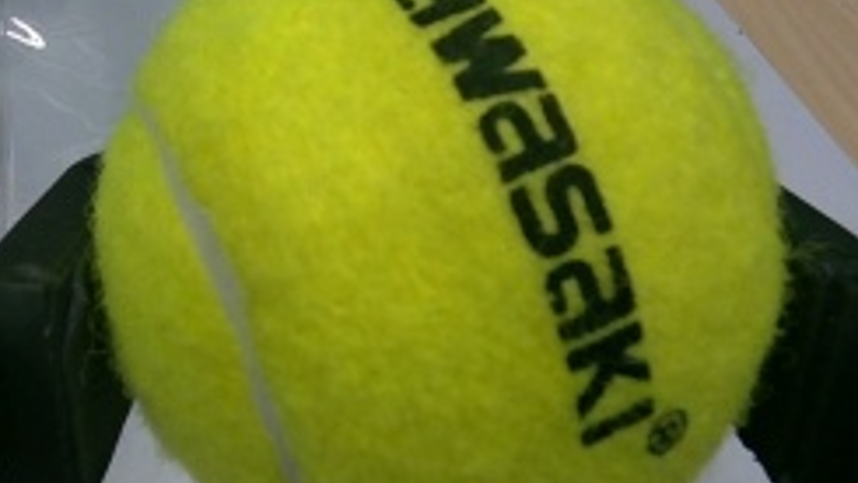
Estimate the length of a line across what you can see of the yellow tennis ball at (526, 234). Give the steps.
Real size ≈ 5.9 cm
Edges: (92, 234), (782, 234)
Size in the image = 782 − 92 = 690 px
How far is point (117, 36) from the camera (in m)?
0.341
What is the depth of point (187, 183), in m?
0.059
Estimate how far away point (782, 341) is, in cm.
7.7
